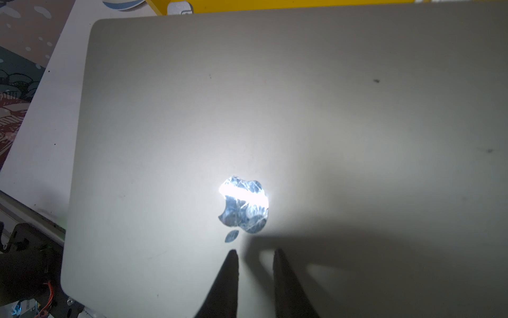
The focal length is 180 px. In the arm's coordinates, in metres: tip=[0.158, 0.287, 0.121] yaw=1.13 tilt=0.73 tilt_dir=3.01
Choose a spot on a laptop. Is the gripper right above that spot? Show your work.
Laptop: pixel (309, 131)
Going straight down, the gripper lands at: (259, 255)
Gap right in the picture ≈ 0.031 m
Gap up in the picture ≈ 0.062 m
Picture right, in the arm's axes = (cos(yaw), sin(yaw)) = (cos(1.13), sin(1.13)) = (0.427, 0.904)
Picture up, in the arm's axes = (-sin(yaw), cos(yaw)) = (-0.904, 0.427)
Move = gap right × picture right + gap up × picture up = 0.031 × (0.427, 0.904) + 0.062 × (-0.904, 0.427) = (-0.043, 0.054) m
New position = tip + move = (0.158, 0.287) + (-0.043, 0.054) = (0.115, 0.341) m
Distance to move = √((-0.043)² + 0.054²) = 0.069 m
Lined up (within 0.02 m)? 0.069 ≥ 0.02, so no
